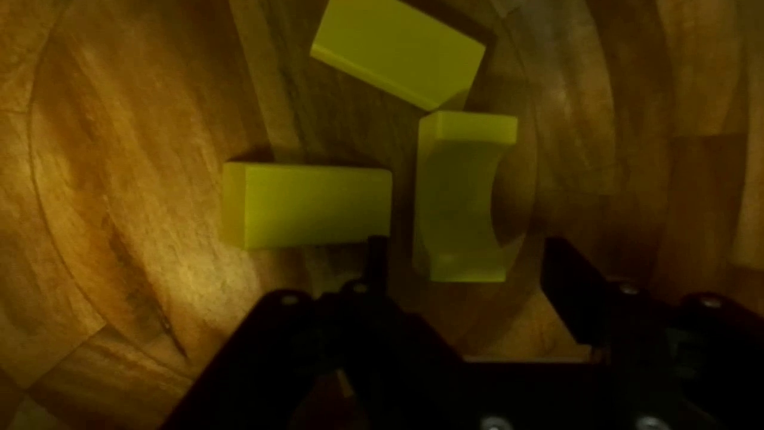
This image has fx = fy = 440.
<question>What's the grasp width for the rectangular block located at column 316, row 206? Tell me briefly.</question>
<answer>Somewhere near 2.9 centimetres.</answer>
<question>Depth estimate for the arched block located at column 453, row 192, please. Tell me briefly.</question>
<answer>Maybe 17.3 centimetres.</answer>
<question>How far is the arched block located at column 453, row 192 away from the rectangular block located at column 316, row 206? Answer in a sentence.</question>
<answer>That's roughly 5.4 centimetres.</answer>
<question>Report the longest visible dimension of the rectangular block located at column 316, row 206. Tell me briefly.</question>
<answer>Roughly 6.3 centimetres.</answer>
